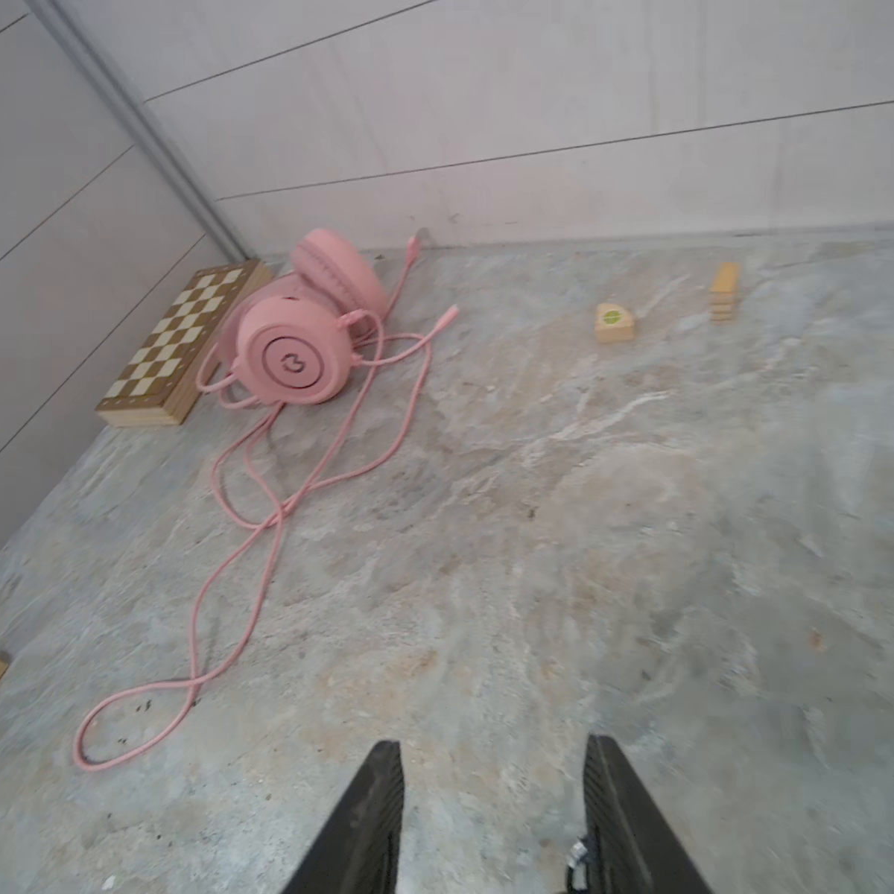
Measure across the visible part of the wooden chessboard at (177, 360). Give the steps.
Physical size ≈ 24.9 cm
Edge pixels: (131, 426), (249, 260)
Size in the image = √((249 - 131)² + (426 - 260)²) = 204 px
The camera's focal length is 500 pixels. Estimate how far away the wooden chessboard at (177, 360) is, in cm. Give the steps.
Distance from the camera = focal length · physical size / size in the image = 500 · 24.9 / 204 = 61.0 cm
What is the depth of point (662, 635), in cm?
28.4
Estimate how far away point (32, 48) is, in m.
0.566
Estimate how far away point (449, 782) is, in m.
0.282
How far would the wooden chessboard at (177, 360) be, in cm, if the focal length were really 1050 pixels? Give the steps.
Distance from the camera = focal length · physical size / size in the image = 1050 · 24.9 / 204 = 128.2 cm
